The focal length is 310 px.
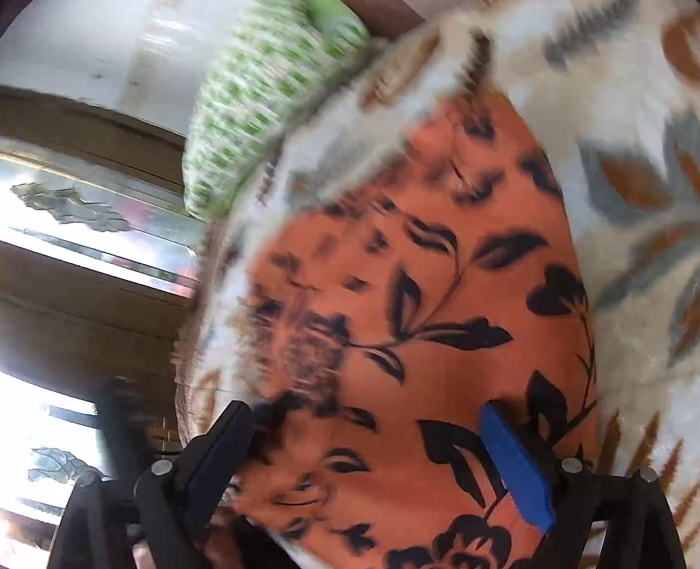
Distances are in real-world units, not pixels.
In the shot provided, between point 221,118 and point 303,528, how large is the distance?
0.571 meters

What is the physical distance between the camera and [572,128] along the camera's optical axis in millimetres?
138

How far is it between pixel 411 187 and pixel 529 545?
0.615 feet

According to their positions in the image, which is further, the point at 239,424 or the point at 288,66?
the point at 288,66

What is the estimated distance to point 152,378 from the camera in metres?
0.834

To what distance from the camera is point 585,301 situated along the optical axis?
92 millimetres

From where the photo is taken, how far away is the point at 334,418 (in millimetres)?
166

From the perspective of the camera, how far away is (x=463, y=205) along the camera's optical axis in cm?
13.9

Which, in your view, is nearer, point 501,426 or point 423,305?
point 501,426

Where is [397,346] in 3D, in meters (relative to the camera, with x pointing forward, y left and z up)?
(0.142, -0.023, -0.029)

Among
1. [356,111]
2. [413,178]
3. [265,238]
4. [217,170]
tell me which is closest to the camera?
[413,178]

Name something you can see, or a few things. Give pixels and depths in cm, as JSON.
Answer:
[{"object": "orange garment", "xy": [407, 313], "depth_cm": 14.4}]

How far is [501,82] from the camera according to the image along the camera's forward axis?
191 millimetres

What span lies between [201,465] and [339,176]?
11.97 inches

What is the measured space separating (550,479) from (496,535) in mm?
58

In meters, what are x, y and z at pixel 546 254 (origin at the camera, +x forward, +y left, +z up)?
(0.104, -0.078, 0.014)

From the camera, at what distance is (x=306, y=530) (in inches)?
6.28

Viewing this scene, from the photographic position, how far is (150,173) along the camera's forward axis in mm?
881
